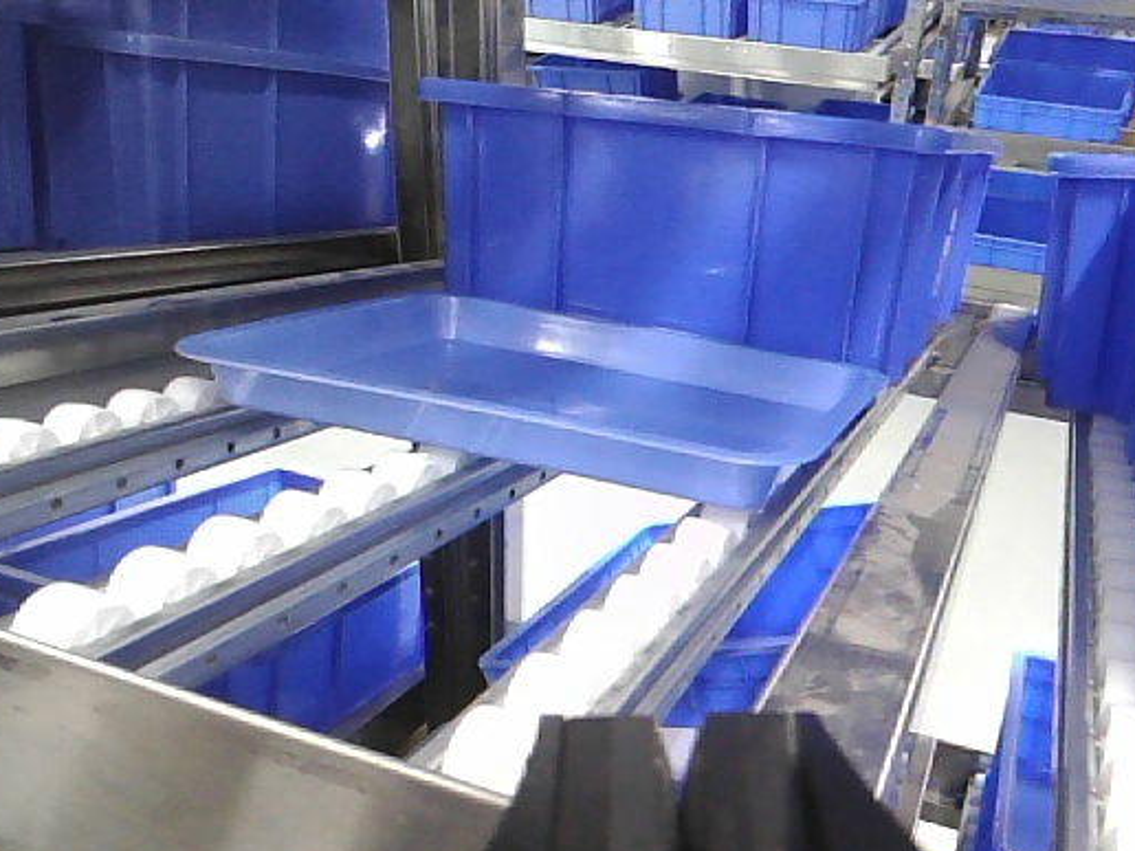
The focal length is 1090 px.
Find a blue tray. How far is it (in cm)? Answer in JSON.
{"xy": [667, 412], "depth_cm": 65.3}
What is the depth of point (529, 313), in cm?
73.9
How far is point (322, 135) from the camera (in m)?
0.910
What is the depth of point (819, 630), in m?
0.353
